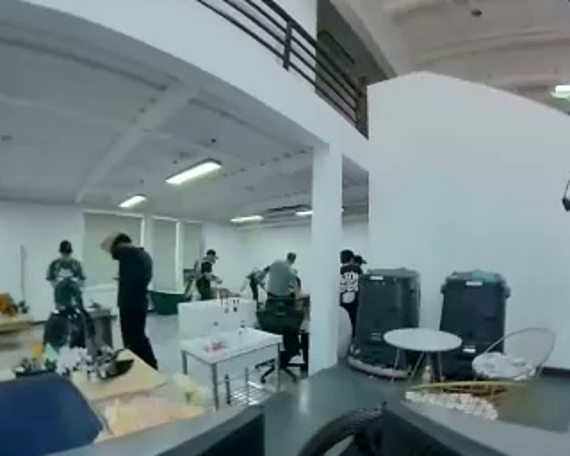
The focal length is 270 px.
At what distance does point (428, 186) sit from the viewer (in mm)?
2924

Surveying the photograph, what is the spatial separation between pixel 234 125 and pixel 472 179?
2.691m

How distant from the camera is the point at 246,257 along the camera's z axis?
21.745 ft

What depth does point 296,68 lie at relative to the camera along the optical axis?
105.32 inches

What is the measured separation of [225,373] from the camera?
173.0cm

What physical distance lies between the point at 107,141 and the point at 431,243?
405.7cm

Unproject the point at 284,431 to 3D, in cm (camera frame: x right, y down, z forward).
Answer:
(-3.6, 131.5, 144.3)

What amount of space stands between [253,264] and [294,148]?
3667 mm

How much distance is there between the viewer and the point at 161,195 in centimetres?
545.8

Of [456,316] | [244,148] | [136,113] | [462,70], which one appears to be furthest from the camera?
[462,70]

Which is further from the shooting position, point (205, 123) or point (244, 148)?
point (244, 148)

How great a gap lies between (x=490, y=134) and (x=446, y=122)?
1.806 feet

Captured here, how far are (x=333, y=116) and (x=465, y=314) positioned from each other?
2380mm

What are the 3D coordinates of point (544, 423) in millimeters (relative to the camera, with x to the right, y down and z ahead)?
(1794, 1295, 1046)

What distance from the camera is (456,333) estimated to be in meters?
1.937

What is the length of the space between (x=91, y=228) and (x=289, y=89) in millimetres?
5366

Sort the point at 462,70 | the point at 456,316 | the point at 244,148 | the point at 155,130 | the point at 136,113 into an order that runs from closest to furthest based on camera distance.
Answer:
the point at 456,316 → the point at 136,113 → the point at 155,130 → the point at 244,148 → the point at 462,70

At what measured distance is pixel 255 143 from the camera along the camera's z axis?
338.9 cm

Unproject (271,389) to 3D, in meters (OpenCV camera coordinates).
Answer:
(-0.169, 1.630, 2.434)

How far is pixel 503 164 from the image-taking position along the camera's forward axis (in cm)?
241.2

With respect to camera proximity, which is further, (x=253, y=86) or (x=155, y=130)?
(x=155, y=130)

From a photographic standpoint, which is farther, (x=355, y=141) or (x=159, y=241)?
(x=159, y=241)

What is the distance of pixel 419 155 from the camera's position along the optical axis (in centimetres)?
304.3
